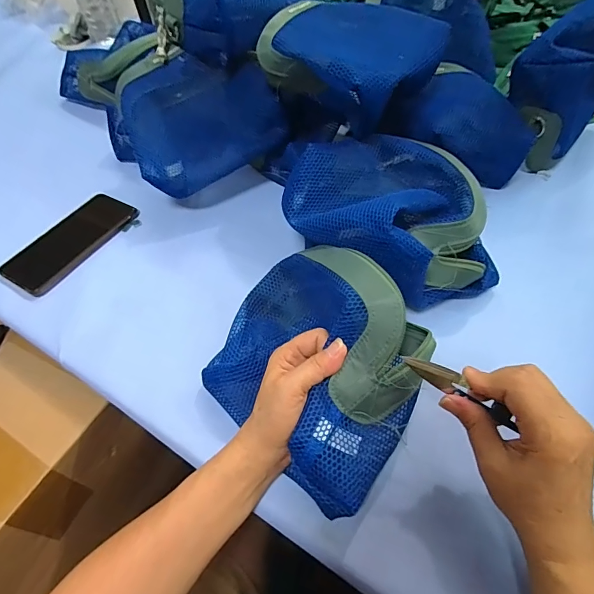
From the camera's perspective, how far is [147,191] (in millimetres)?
562

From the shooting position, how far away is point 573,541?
0.23m

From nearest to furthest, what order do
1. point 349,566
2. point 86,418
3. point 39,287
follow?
point 349,566, point 86,418, point 39,287

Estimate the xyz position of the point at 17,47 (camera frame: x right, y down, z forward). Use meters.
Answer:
(-0.626, -0.559, 0.881)

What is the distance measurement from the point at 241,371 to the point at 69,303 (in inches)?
9.01

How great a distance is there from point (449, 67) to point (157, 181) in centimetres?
41.0

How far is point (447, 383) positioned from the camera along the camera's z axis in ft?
0.92

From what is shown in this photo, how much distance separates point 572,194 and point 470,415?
1.287 ft

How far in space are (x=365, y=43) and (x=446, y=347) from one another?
32.8 centimetres

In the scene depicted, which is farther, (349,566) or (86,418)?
(86,418)

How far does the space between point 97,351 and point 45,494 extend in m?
0.15

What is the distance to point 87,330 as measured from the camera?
1.400 ft

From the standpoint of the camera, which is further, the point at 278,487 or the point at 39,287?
the point at 39,287

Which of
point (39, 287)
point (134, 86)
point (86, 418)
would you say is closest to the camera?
point (86, 418)

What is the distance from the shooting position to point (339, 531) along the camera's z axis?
304mm

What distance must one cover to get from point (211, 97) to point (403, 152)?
0.27 metres

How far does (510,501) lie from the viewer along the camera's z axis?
246mm

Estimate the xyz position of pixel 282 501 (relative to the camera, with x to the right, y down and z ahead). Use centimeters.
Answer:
(-1.2, 16.7, 32.1)

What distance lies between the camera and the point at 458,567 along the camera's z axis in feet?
0.94

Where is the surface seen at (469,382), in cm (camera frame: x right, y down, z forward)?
(12.0, 6.0, 27.4)

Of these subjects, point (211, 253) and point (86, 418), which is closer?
point (86, 418)

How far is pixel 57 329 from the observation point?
1.401 feet

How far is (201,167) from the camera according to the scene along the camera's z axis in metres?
0.53
